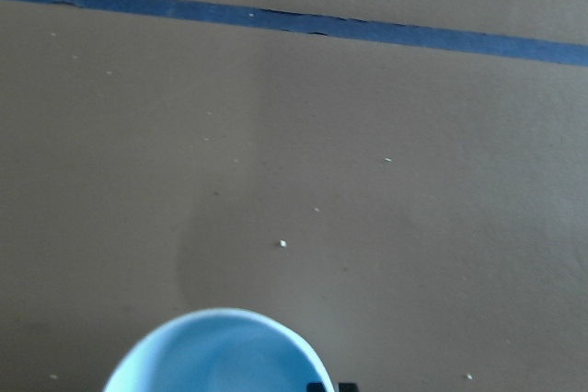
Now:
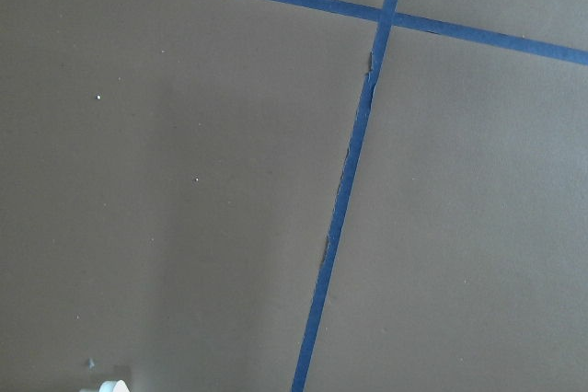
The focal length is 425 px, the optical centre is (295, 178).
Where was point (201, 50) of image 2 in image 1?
[456, 152]
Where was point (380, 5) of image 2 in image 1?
out of view
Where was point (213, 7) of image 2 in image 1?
[470, 83]
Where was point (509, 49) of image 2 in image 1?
out of view
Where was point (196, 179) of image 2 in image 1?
[465, 374]
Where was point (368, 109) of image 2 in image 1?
out of view
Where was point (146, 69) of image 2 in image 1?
[362, 191]
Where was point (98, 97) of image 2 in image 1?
[282, 242]
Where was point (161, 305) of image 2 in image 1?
out of view
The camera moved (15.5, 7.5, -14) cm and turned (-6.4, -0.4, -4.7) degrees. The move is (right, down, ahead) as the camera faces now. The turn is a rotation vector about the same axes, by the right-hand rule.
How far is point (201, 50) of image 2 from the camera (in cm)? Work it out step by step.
Same point in image 1: (456, 152)
Lens distortion: small
With the camera's turn undone = (456, 152) rotated by (6.4, 0.4, 4.7) degrees = (465, 117)
Disparity in x = 465 - 201 = 264 px
Pixels from centre = 465 - 295 = 170 px
Depth = (focal length × move right - pixels from centre × move ahead) / disparity = (425 × 15.5 - 170 × (-14)) / 264 = (6587.5 - (-2380)) / 264 = 8967.5 / 264 = 34.0 cm
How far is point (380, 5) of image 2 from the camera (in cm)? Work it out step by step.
Same point in image 1: out of view, so can't triangulate
Estimated depth ≈ 32.8 cm
